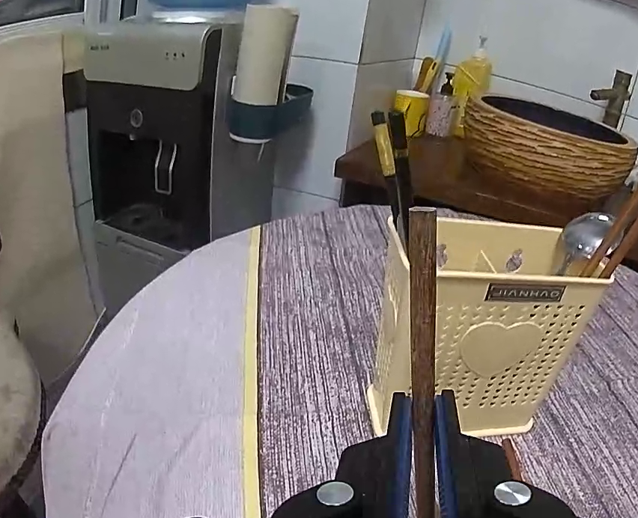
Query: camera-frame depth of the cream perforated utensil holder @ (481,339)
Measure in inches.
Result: 10 inches.
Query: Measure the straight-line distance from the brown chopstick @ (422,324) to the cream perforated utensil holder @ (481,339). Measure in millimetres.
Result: 179 millimetres.
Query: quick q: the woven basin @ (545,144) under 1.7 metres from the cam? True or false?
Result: True.
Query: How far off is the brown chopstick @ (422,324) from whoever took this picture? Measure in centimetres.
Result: 10 centimetres.
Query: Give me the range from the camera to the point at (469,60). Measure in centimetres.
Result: 104 centimetres.
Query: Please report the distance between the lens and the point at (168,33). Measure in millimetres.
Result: 660 millimetres.
